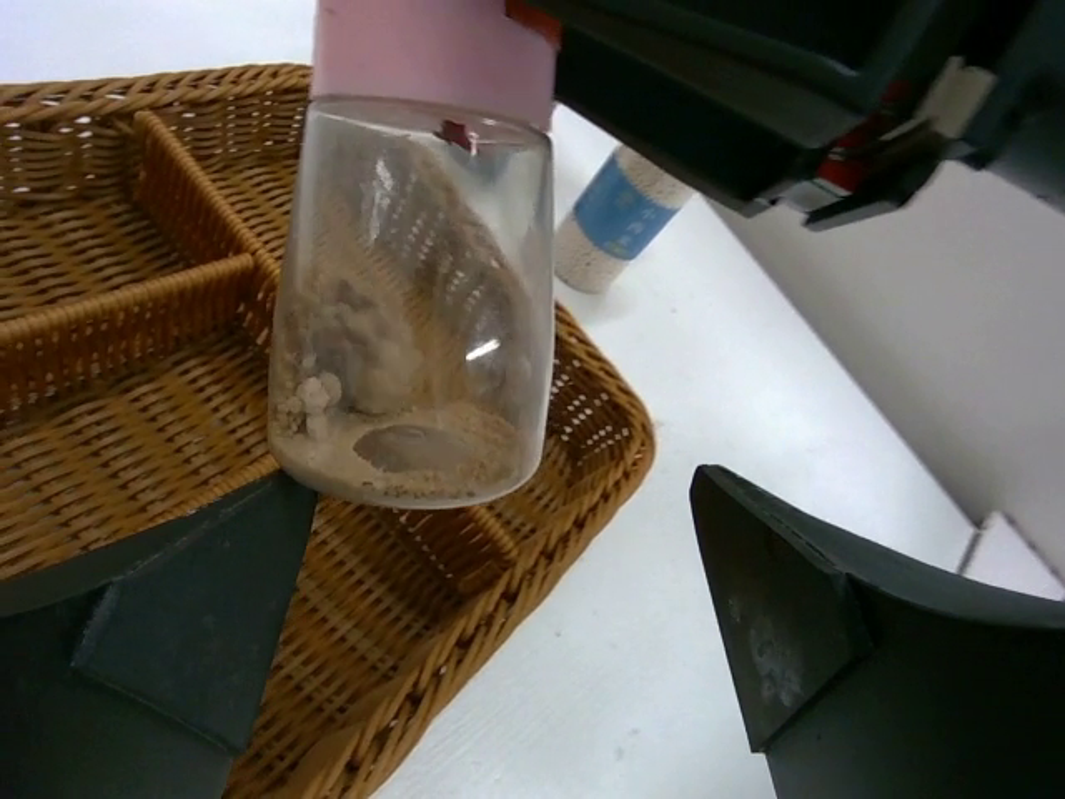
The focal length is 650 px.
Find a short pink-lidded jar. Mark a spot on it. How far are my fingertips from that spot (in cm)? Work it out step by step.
Where the fingertips would meet: at (499, 481), depth ≈ 14.9 cm
Short pink-lidded jar: at (411, 353), depth ≈ 11.0 cm
Ahead = object depth - fingertip depth = 11.0 - 14.9 = -3.9 cm
Right of the fingertips ≈ -1.4 cm
Down from the fingertips ≈ -2.6 cm
Straight-line distance = √(ahead² + right² + down²) = √((-3.9)² + (-1.4)² + (-2.6)²) = 4.9 cm
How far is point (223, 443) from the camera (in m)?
0.282
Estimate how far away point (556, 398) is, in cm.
36.4
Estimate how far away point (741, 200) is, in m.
0.150
